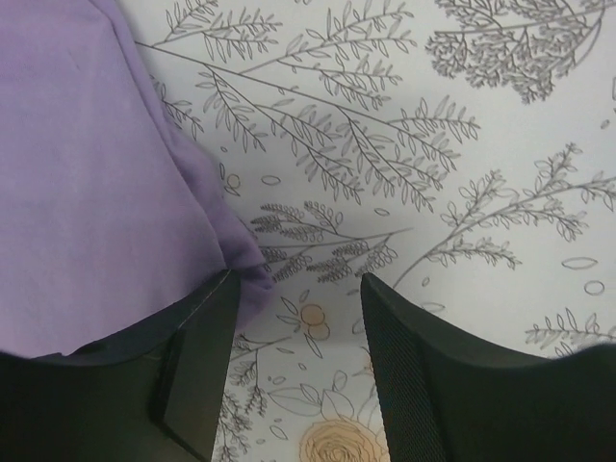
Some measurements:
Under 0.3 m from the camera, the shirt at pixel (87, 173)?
Yes
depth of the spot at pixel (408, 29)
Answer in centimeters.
14
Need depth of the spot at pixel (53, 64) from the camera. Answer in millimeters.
160
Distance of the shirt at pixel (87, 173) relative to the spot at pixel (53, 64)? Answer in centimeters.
5
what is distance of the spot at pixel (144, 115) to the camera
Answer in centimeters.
15
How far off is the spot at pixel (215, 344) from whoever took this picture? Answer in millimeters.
112
